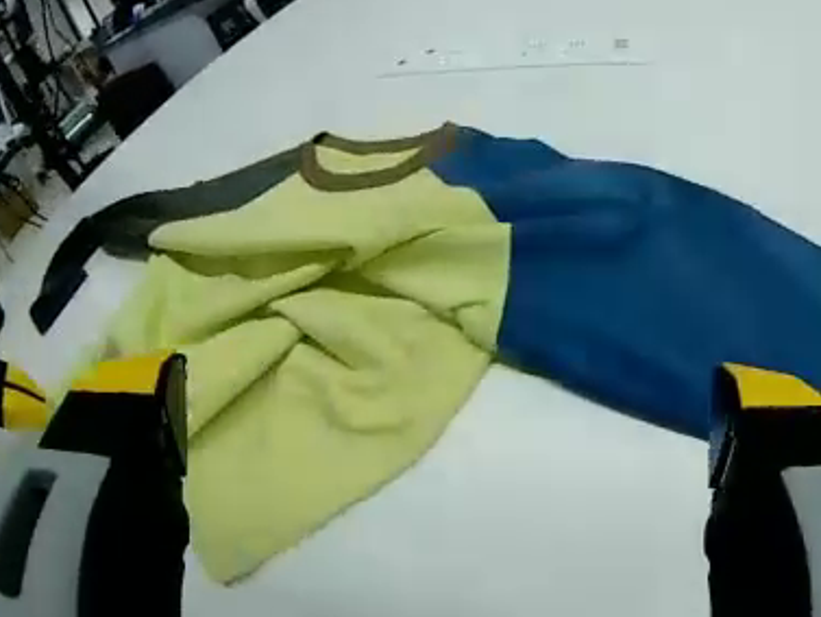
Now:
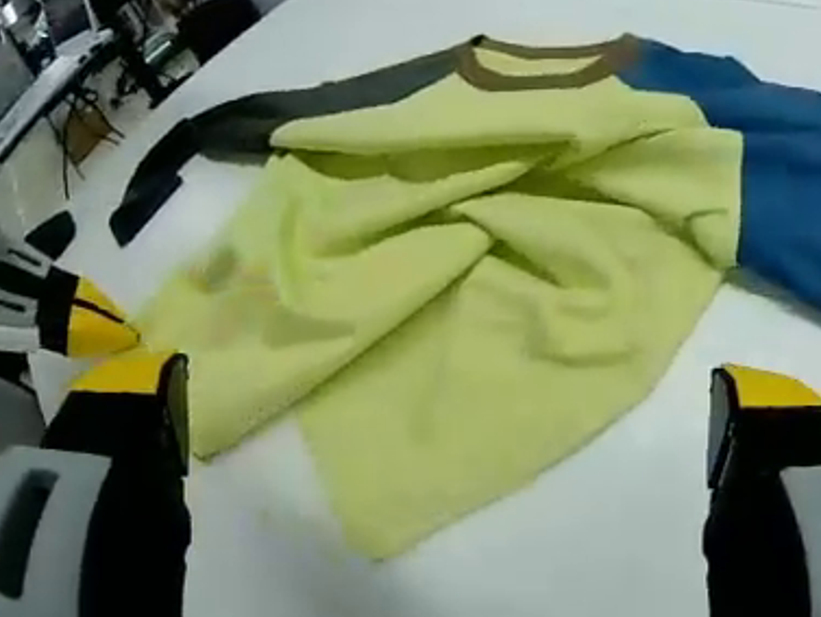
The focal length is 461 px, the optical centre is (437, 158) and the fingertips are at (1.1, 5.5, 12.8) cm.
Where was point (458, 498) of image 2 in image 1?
[279, 536]
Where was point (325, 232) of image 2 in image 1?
[183, 323]
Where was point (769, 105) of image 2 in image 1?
[565, 187]
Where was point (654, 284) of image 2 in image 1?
[426, 366]
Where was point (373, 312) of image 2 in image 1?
[211, 392]
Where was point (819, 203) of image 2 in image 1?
[598, 282]
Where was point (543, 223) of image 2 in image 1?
[334, 318]
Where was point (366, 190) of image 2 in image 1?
[217, 286]
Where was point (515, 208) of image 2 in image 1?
[317, 304]
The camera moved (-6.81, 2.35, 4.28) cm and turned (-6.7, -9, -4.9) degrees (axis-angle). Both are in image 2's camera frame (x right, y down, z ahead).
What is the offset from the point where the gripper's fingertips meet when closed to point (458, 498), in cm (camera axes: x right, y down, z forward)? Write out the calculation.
In image 1: (279, 536)
Lens distortion: too large to triangulate
Depth by eye ≈ 13.2 cm
Right of the camera ≈ 0.8 cm
Down from the camera ≈ 12.1 cm
Offset = (right, down, depth) - fingertips = (0.8, 12.1, 13.2) - (1.1, 5.5, 12.8) = (-0.3, 6.6, 0.4) cm
Between the fingers? no
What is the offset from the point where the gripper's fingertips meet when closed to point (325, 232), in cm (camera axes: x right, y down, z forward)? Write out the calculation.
In image 1: (183, 323)
Lens distortion: too large to triangulate
Depth by eye ≈ 22.1 cm
Right of the camera = (x - centre x) × depth / focal length = (325 - 437) × 22.1 / 461 = -5.4 cm
Down from the camera = (y - centre y) × depth / focal length = (232 - 158) × 22.1 / 461 = 3.5 cm
Offset = (right, down, depth) - fingertips = (-5.4, 3.5, 22.1) - (1.1, 5.5, 12.8) = (-6.5, -2.0, 9.3) cm
Between the fingers? no
